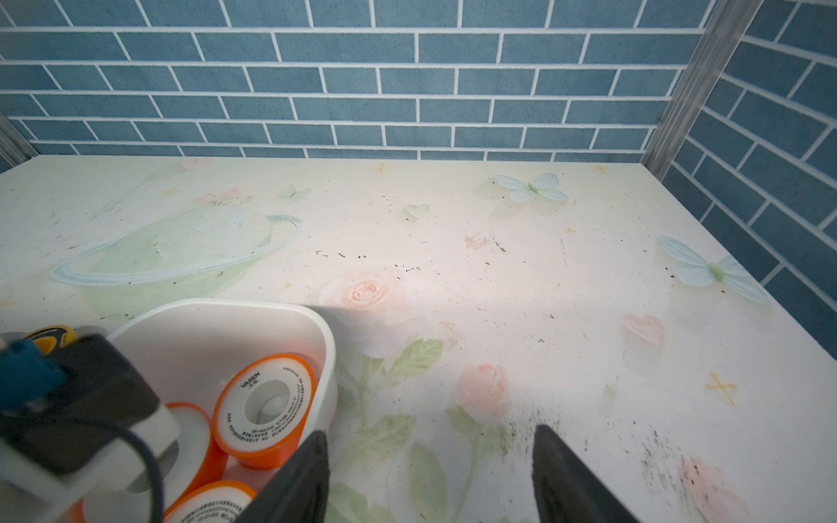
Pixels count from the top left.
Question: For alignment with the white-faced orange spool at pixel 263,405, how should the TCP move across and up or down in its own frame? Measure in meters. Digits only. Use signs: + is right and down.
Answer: -0.123, 0.098

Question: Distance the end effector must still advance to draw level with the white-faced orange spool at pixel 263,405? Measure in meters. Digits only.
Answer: 0.095

